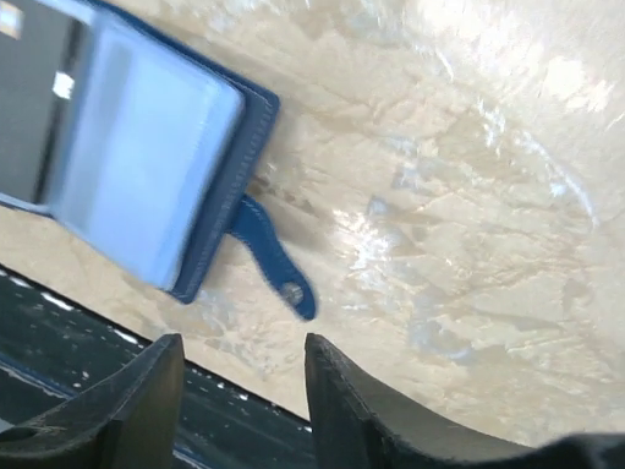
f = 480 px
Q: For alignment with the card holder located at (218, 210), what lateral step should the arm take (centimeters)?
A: left 1.0 cm
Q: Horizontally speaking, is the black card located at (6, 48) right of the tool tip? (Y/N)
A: N
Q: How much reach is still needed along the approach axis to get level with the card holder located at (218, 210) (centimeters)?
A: 7.3 cm
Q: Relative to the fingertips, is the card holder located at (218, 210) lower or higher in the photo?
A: higher
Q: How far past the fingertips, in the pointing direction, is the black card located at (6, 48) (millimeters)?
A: 111 mm
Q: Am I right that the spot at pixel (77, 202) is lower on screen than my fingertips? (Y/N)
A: N
